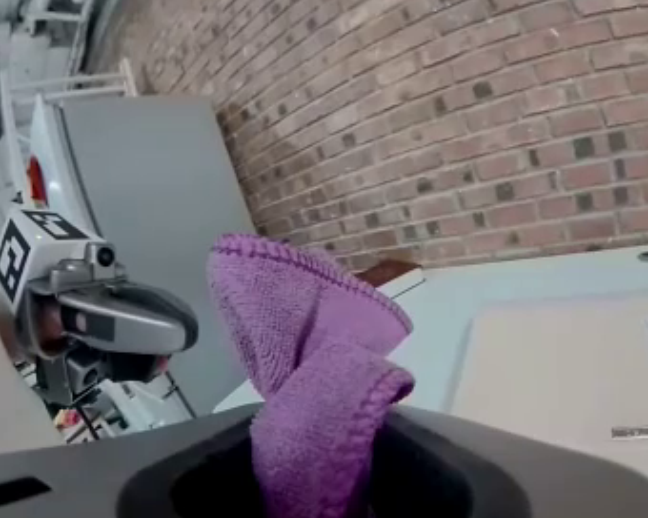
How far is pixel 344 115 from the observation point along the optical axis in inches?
30.43

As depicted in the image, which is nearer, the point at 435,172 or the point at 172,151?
the point at 435,172

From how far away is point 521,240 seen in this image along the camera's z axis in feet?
2.07

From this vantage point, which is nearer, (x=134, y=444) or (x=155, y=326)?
(x=134, y=444)

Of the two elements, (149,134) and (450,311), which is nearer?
(450,311)

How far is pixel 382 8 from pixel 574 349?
830 mm

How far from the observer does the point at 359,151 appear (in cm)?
79.2

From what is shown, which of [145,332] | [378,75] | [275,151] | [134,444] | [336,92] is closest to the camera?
[134,444]

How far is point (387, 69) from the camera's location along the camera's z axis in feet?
2.16

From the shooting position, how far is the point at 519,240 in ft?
2.08

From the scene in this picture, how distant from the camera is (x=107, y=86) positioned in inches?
44.59

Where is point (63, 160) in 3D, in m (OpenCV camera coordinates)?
(-0.666, -0.253, 0.565)

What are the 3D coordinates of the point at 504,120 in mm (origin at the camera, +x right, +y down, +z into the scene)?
(412, -317, 559)

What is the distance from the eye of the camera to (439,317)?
1.801 ft

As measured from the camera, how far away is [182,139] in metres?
0.85

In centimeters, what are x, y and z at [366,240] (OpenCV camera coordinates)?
(13.4, -5.7, 89.0)

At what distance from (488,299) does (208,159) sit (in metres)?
0.94

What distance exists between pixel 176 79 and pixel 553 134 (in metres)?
1.45

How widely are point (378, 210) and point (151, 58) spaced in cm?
140.9

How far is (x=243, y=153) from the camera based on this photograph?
3.433 feet

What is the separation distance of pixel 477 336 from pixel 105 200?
881mm

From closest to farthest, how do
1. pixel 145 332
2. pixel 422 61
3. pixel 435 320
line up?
pixel 145 332 < pixel 435 320 < pixel 422 61

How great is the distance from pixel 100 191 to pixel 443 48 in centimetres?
93.7
